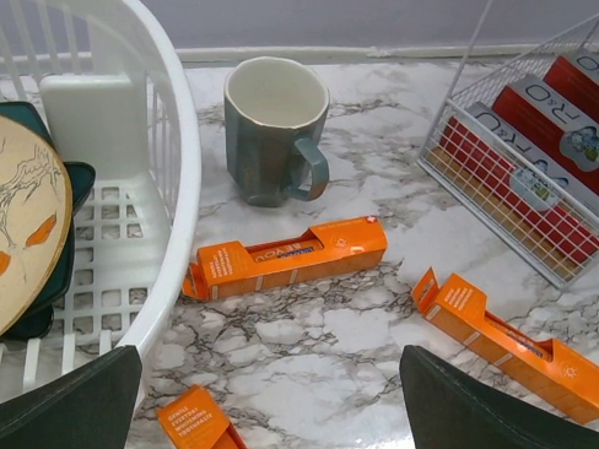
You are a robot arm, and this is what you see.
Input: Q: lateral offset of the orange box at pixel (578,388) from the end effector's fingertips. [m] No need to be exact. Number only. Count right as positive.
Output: +0.24
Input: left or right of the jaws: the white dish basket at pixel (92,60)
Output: left
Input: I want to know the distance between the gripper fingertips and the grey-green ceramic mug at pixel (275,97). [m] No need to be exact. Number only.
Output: 0.31
